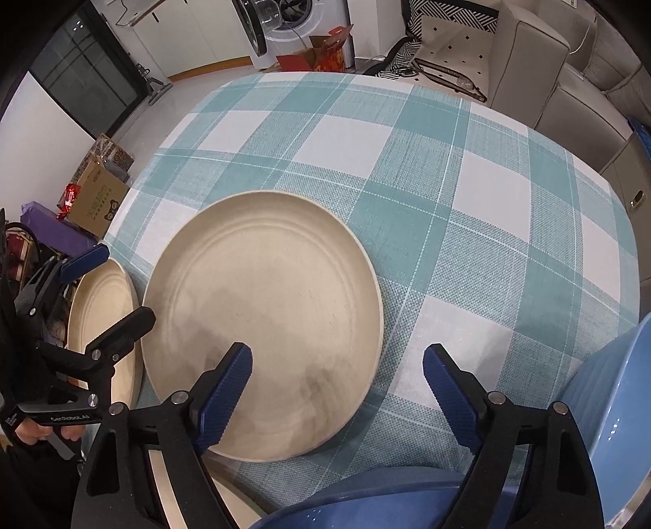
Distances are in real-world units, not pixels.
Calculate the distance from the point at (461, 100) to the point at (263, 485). ~0.437 metres
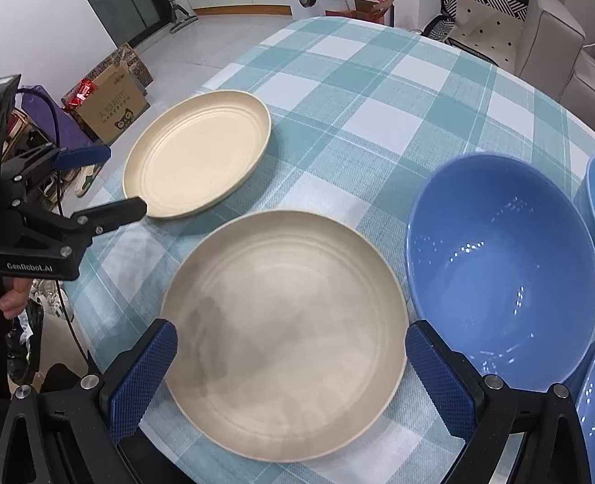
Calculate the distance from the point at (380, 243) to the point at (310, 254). ~0.065 metres
